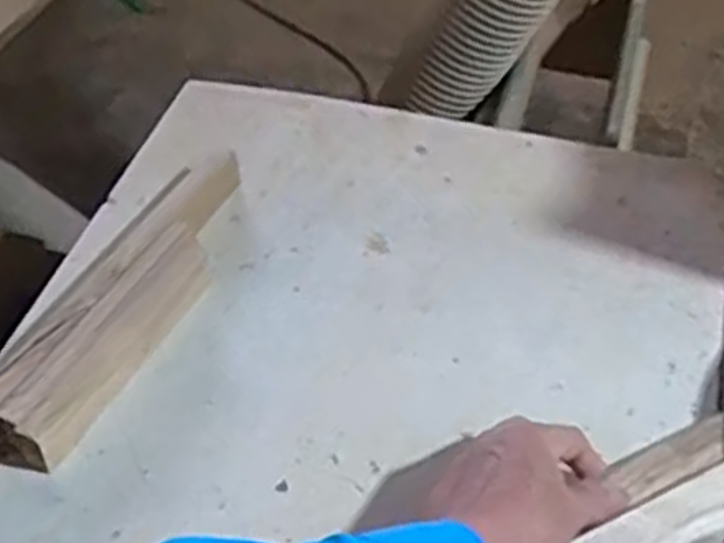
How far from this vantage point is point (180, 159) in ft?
2.761

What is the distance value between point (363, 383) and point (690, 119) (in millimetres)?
1740

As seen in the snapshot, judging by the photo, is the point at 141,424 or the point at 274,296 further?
the point at 274,296

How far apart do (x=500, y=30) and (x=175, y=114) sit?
418mm

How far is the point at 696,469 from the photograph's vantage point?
64.4 cm

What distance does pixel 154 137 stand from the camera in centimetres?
87.8

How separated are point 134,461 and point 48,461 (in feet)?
0.183

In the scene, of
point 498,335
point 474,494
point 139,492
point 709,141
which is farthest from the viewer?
point 709,141

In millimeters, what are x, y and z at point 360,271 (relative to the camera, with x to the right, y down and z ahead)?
(-1, 0, 789)

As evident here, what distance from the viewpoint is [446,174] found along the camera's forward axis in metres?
0.854

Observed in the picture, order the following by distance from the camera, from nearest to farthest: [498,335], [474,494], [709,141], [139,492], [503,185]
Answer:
[474,494], [139,492], [498,335], [503,185], [709,141]

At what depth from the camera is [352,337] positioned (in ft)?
2.426

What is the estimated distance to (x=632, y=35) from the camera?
1.254 m

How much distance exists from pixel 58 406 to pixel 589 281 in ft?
1.346

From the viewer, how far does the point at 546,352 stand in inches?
29.05

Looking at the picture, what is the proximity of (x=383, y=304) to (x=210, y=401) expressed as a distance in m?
0.157

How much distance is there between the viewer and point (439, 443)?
680mm

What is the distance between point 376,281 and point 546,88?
1.469 metres

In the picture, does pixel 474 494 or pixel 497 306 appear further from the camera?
pixel 497 306

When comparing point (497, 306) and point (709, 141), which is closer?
point (497, 306)

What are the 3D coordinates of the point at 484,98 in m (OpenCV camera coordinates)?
(0.145, -0.206, 1.186)

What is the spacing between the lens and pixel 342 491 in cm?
65.1

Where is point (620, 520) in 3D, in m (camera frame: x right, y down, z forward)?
(0.155, 0.149, 0.600)
